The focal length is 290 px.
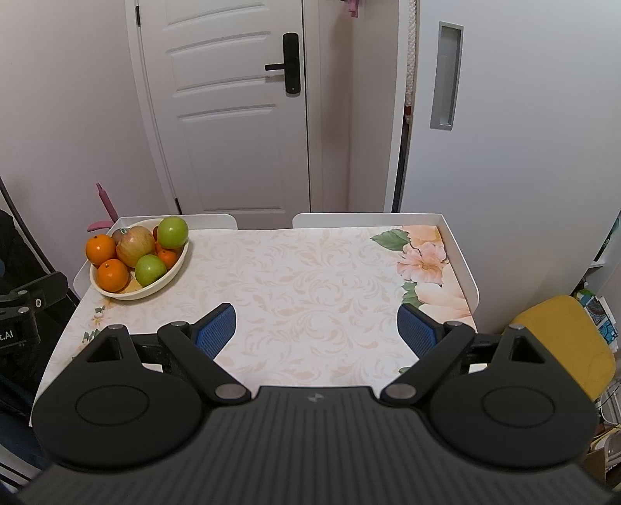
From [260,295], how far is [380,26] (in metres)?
0.55

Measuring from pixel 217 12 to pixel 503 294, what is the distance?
1528mm

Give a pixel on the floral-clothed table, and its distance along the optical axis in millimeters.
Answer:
(311, 279), 434 millimeters

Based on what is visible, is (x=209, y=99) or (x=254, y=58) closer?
(x=254, y=58)

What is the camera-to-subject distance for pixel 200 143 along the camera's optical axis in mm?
1291

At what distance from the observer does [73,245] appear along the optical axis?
785 millimetres

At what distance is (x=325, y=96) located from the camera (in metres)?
1.14

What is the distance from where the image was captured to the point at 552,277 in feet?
2.42

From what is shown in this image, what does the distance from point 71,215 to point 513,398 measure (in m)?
1.18

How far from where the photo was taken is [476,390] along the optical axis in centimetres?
5.1

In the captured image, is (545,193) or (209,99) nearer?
(545,193)

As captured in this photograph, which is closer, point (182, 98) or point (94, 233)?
point (94, 233)

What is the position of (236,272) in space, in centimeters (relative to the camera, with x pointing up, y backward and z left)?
(-5.0, -44.7, 12.2)

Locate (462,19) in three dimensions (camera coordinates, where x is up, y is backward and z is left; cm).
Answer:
(36.5, -32.4, -24.6)

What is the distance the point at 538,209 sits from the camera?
1.864 ft

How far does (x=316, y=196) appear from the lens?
1480mm

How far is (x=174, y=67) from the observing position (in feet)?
3.41

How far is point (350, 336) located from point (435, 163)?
1.190 ft
